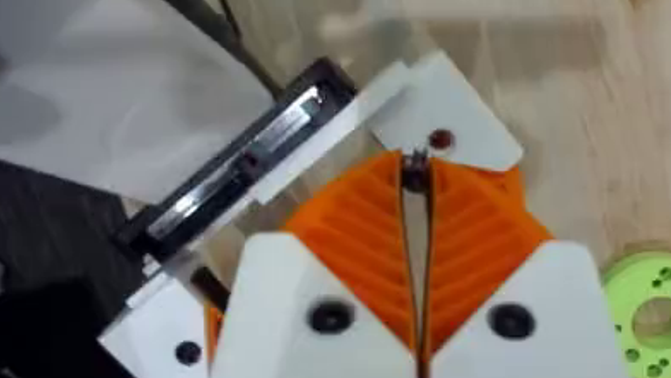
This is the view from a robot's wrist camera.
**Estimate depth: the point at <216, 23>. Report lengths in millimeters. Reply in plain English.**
240 millimeters from the camera.

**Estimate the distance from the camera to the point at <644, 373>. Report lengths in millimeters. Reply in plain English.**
About 407 millimeters.

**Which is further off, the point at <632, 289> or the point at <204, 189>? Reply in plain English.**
the point at <632, 289>

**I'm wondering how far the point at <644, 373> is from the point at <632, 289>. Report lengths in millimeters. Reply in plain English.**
About 60 millimeters apart.

